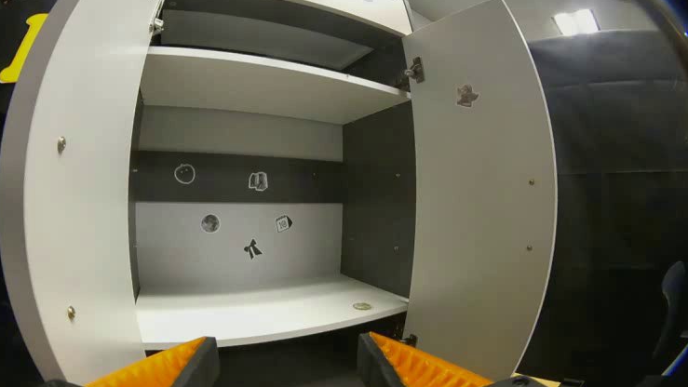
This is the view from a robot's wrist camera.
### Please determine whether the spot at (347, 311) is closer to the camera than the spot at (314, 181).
yep

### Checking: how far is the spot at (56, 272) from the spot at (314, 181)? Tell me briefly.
The distance is about 63.4 cm.

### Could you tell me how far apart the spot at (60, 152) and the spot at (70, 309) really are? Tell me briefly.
Close to 9.7 cm.

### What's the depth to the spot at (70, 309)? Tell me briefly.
9.5 cm, roughly.

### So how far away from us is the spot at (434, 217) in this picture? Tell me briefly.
It's about 48.9 cm away.

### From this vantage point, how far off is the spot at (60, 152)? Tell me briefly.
9.6 cm or so.

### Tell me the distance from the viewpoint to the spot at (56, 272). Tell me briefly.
8.8 cm from the camera.

